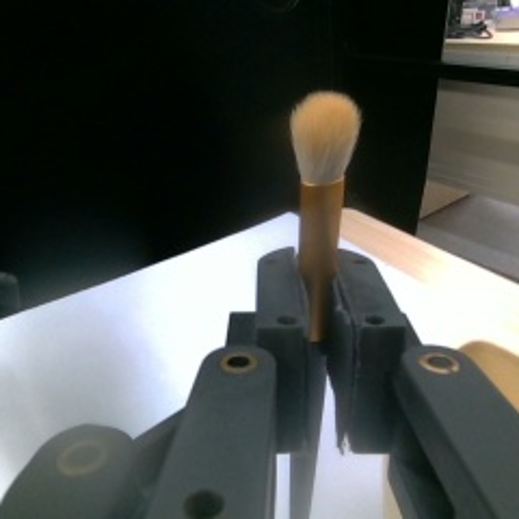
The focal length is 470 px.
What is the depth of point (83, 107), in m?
1.097
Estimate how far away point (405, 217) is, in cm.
141.3
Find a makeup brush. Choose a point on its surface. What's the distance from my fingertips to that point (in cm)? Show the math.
Where the fingertips would meet: pixel (308, 294), depth ≈ 11.2 cm
Makeup brush: pixel (325, 115), depth ≈ 8.1 cm
Forward = object depth - fingertip depth = 8.1 - 11.2 = -3.1 cm
Right of the fingertips ≈ 0.0 cm
Down from the fingertips ≈ -3.3 cm
Distance = √(forward² + right² + down²) = √((-3.1)² + 0.0² + (-3.3)²) = 4.5 cm
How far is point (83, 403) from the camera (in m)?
0.394
